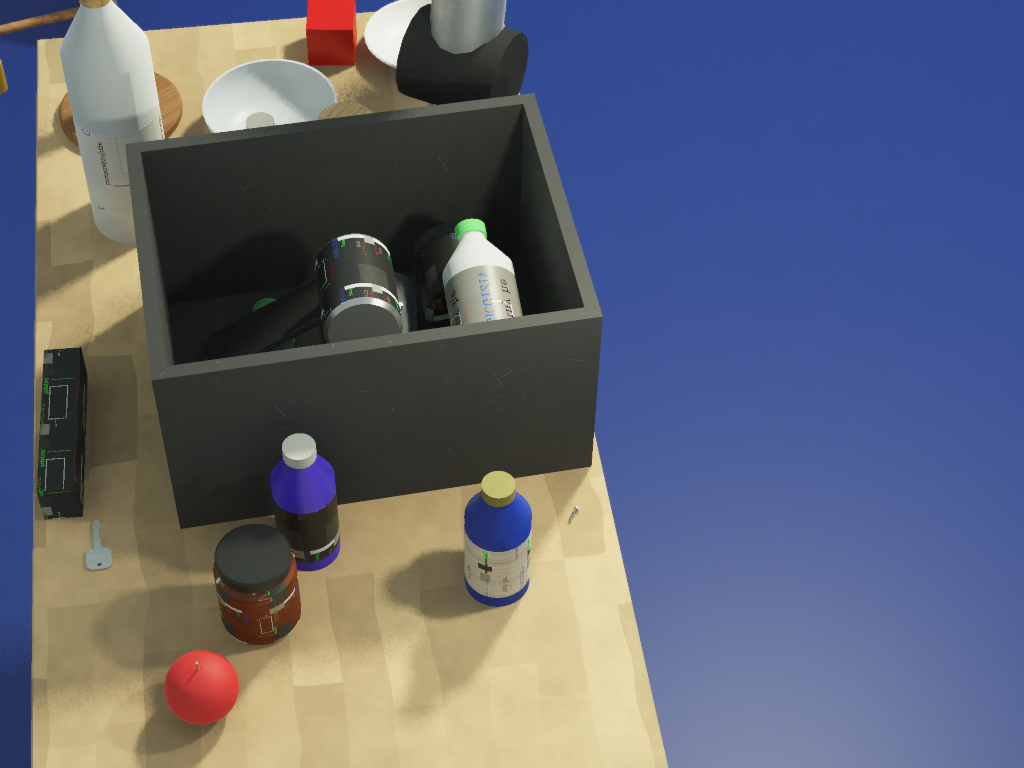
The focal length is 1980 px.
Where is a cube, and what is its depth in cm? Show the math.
Pixel: (331, 32)
Opposite edges: (306, 32), (356, 32)
Size in the image = 356 - 306 = 50 px
Physical size ≈ 5.7 cm
Distance from the camera = focal length × physical size / size in the image = 1980 × 5.7 / 50 = 225.7 cm
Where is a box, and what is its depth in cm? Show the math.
Pixel: (62, 434)
Opposite edges: (40, 432), (85, 434)
Size in the image = √((85 - 40)² + (434 - 432)²) = 45 px
Physical size ≈ 4.2 cm
Distance from the camera = focal length × physical size / size in the image = 1980 × 4.2 / 45 = 184.8 cm
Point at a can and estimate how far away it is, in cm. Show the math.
Pixel: (357, 289)
Opposite edges: (318, 291), (394, 280)
Size in the image = √((394 - 318)² + (291 - 280)²) = 77 px
Physical size ≈ 7.2 cm
Distance from the camera = focal length × physical size / size in the image = 1980 × 7.2 / 77 = 185.1 cm
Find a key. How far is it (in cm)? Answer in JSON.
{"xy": [98, 553], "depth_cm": 185.7}
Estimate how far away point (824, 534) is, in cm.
302.9
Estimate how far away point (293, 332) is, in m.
1.929
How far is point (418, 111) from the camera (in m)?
1.934
